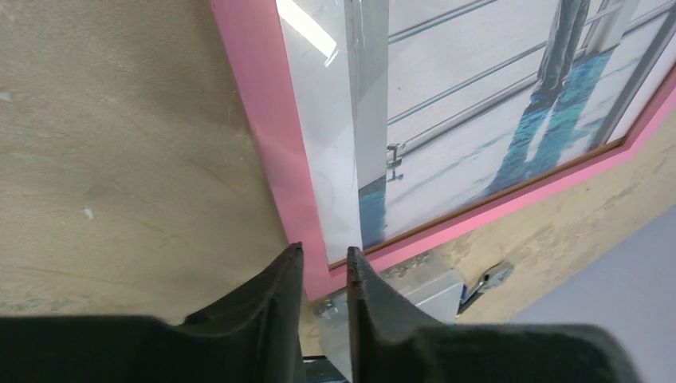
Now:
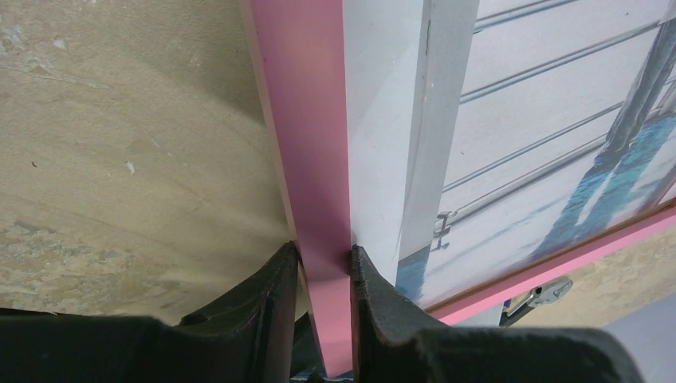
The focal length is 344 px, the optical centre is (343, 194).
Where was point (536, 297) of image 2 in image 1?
[485, 283]
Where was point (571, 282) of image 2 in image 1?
[512, 266]
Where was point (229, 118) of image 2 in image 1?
[195, 156]
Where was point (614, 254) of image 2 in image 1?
[545, 237]
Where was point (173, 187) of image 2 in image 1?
[136, 228]
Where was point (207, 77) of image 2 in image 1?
[172, 119]
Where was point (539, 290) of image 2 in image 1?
[487, 276]
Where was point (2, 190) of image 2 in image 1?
out of view
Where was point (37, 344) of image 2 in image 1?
on the gripper
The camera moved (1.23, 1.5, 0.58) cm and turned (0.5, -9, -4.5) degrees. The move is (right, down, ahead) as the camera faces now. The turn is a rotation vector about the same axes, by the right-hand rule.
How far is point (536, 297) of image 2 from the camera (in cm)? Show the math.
Same point in image 1: (485, 283)
Lens distortion: small
Corrected for the turn = (485, 283) rotated by (-0.5, 9, 4.5) degrees = (545, 308)
Disparity in y = 308 - 297 = 11 px
Pixels from centre = 308 - 194 = 114 px
Depth = (focal length · move down - pixels from centre · move ahead) / disparity = (344 · 1.5 - 114 · 0.58) / 11 = (516 - 66.12) / 11 = 449.88 / 11 = 40.9 cm
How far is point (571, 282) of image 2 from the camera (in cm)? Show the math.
Same point in image 1: (512, 266)
Lens distortion: small
Corrected for the turn = (512, 266) rotated by (-0.5, 9, 4.5) degrees = (579, 293)
Disparity in y = 293 - 282 = 11 px
Pixels from centre = 293 - 194 = 99 px
Depth = (focal length · move down - pixels from centre · move ahead) / disparity = (344 · 1.5 - 99 · 0.58) / 11 = (516 - 57.42) / 11 = 458.58 / 11 = 41.7 cm
